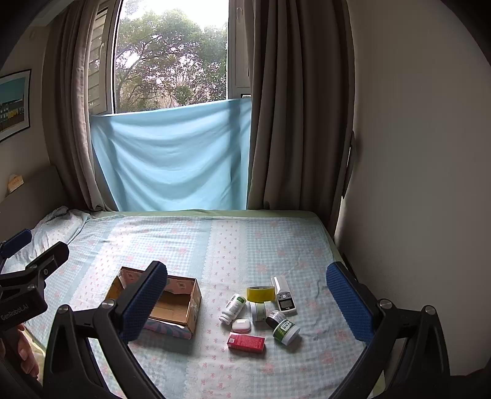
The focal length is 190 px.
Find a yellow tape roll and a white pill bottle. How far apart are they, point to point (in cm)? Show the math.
Yellow tape roll: at (256, 294), depth ≈ 54.3 cm
White pill bottle: at (236, 304), depth ≈ 55.8 cm
Offset across the image ≈ 7.8 cm
Depth offset = 55.8 - 54.3 = 1.5 cm
Straight-line distance = √(offset across the image² + depth offset²) = √(7.8² + 1.5²) = 7.9 cm
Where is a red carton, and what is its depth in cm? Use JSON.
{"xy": [237, 341], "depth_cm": 44.6}
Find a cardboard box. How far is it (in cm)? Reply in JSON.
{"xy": [174, 313], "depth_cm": 54.4}
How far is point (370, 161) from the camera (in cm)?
72.6
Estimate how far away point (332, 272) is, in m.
0.103
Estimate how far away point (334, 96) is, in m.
0.753
